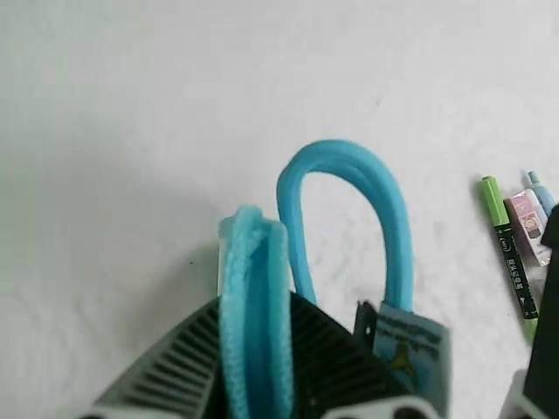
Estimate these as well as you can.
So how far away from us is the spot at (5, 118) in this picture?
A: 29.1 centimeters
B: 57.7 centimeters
A
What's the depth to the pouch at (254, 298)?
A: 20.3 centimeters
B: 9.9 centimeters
B
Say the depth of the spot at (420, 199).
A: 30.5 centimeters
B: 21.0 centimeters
A
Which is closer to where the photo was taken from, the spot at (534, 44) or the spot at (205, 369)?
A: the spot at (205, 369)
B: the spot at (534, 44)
A
